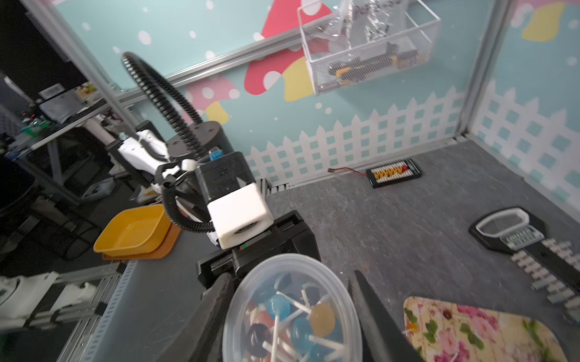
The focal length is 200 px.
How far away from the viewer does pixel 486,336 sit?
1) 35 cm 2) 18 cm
1)
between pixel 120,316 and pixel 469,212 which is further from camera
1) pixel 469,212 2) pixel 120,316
2)
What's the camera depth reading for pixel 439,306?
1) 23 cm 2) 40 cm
2)
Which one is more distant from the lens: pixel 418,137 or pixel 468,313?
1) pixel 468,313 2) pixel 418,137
2)
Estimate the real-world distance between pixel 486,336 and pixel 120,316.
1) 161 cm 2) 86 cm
2)
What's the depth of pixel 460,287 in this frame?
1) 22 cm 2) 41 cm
2)
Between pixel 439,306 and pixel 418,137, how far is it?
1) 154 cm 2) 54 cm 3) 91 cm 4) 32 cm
2)
